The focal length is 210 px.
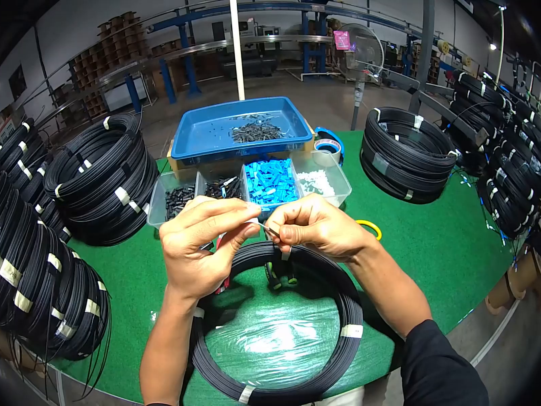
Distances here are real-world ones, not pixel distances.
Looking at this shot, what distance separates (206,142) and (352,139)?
510 millimetres

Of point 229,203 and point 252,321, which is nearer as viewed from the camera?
point 229,203

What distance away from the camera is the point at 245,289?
1.230 ft

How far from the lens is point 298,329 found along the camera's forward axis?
31.6 centimetres

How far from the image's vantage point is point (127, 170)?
38.7 centimetres

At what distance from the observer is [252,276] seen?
0.40m

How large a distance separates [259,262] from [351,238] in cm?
23.2

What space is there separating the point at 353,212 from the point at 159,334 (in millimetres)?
475

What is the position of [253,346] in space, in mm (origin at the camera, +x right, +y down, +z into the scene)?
(-26, 247, 297)

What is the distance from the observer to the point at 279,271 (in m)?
0.40

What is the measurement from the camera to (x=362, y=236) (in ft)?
0.72

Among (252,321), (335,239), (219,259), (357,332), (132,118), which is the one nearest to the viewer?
(219,259)

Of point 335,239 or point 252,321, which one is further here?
point 252,321

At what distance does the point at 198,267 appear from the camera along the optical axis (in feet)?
0.59

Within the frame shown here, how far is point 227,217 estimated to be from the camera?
18.1 centimetres

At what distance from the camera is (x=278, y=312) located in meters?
0.34

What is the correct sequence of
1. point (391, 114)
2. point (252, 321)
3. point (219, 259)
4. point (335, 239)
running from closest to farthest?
point (219, 259)
point (335, 239)
point (252, 321)
point (391, 114)

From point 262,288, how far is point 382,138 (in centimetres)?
44.9

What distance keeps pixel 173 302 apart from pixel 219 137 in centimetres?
47.2

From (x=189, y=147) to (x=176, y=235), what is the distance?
1.412 ft

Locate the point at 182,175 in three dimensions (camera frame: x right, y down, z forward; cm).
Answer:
(-27.0, -8.5, 60.0)

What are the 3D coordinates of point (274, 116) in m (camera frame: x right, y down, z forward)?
(0.016, -0.276, 0.629)
